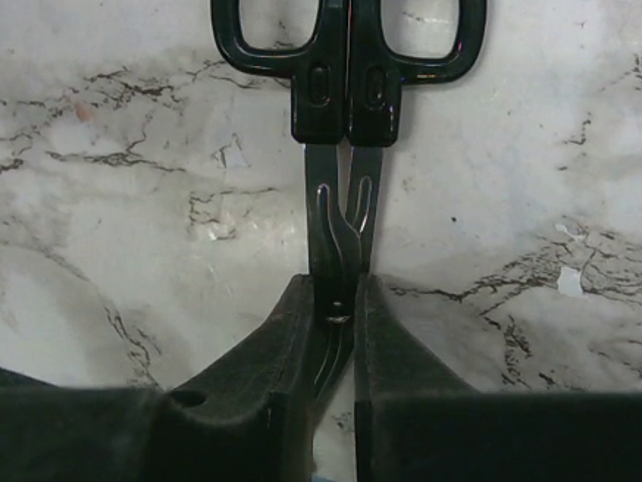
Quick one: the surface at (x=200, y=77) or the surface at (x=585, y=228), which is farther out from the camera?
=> The surface at (x=200, y=77)
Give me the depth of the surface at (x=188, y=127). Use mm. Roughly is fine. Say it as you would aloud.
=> One hundred sixty-three millimetres
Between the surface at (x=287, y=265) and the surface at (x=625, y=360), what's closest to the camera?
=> The surface at (x=625, y=360)
